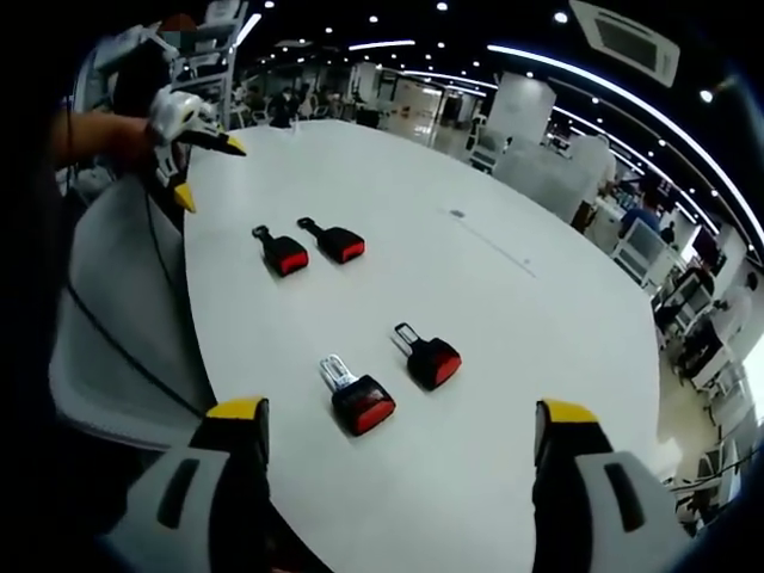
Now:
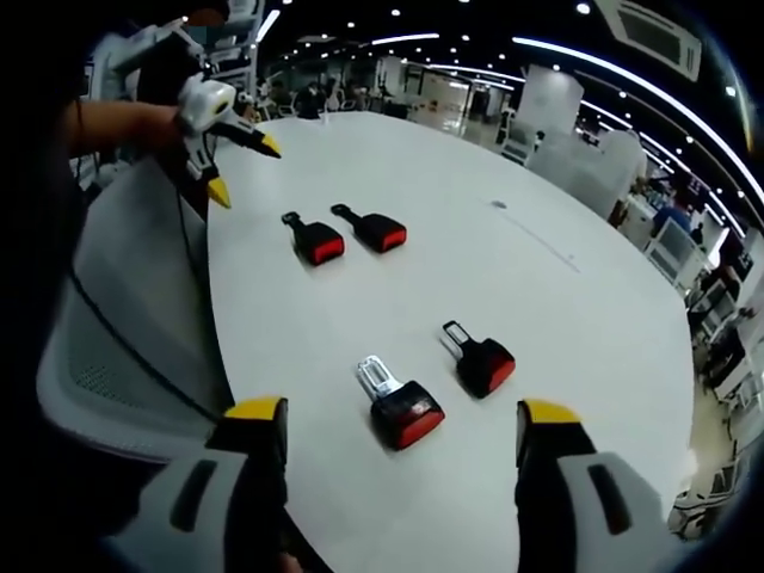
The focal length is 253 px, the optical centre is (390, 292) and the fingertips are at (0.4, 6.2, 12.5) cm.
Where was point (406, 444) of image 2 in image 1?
[363, 430]
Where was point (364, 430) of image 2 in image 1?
[327, 418]
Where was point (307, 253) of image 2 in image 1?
[275, 265]
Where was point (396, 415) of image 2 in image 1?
[354, 405]
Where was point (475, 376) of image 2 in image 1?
[424, 371]
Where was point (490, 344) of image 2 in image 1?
[437, 342]
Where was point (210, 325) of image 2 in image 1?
[190, 332]
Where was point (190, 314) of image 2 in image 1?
[168, 318]
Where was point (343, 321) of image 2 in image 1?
[307, 325]
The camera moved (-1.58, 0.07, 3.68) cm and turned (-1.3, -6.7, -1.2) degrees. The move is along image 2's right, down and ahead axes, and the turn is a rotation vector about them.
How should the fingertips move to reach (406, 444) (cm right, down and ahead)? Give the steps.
In image 1: (363, 430)
Lens distortion: too large to triangulate
Estimated depth ≈ 17.5 cm
Right of the camera ≈ 1.3 cm
Down from the camera ≈ 12.1 cm
From the fingertips = (right, down, depth) − fingertips = (1.3, 12.1, 17.5) − (0.4, 6.2, 12.5) = (0.9, 5.9, 5.0) cm
Is that point where the fingertips would close? no
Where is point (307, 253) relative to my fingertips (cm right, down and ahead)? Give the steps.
In image 1: (275, 265)
Lens distortion: small
With the camera's turn undone = (275, 265) rotated by (1.3, 6.7, 1.2) degrees = (309, 258)
Parallax in y = 258 − 253 = 5 px, too small to triangulate
Estimated depth ≈ 31.8 cm
Right of the camera ≈ -10.9 cm
Down from the camera ≈ -5.1 cm
From the fingertips = (right, down, depth) − fingertips = (-10.9, -5.1, 31.8) − (0.4, 6.2, 12.5) = (-11.3, -11.3, 19.3) cm
Is that point where the fingertips would close? no
